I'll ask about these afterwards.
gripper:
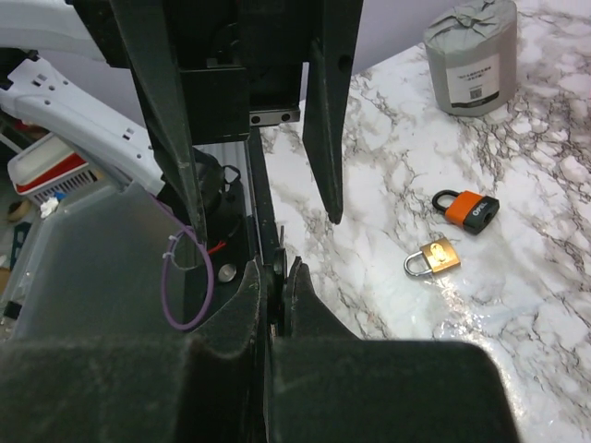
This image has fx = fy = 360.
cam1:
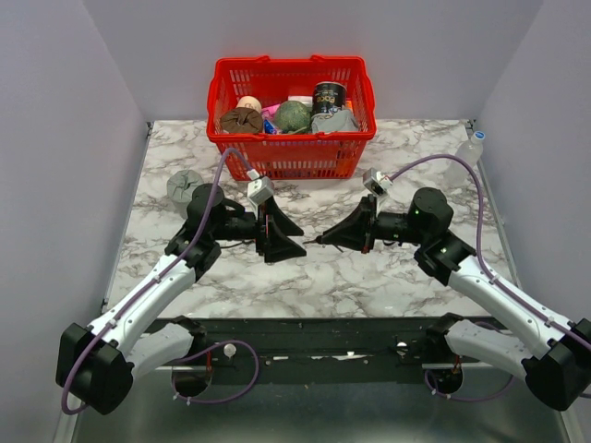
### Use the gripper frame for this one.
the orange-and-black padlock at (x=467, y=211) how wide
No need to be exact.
Approximately 4 cm.

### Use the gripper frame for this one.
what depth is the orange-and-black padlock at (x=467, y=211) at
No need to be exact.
Approximately 41 cm.

